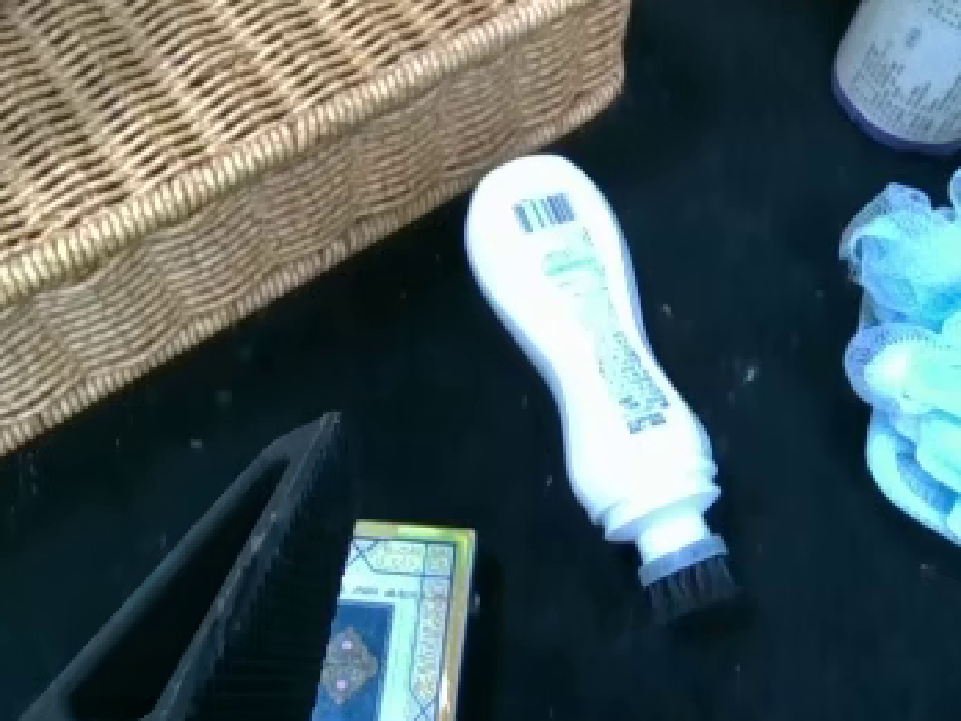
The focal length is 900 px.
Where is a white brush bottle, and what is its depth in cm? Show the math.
Position in the image: (548, 247)
Edge pixels: (507, 163), (707, 603)
Apparent size = √((707 − 507)² + (603 − 163)²) = 483 px
Real size ≈ 14.7 cm
Distance from the camera = focal length × real size ÷ apparent size = 900 × 14.7 ÷ 483 = 27.4 cm
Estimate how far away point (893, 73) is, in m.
0.316
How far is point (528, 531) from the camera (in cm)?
27.6
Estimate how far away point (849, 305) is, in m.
0.316
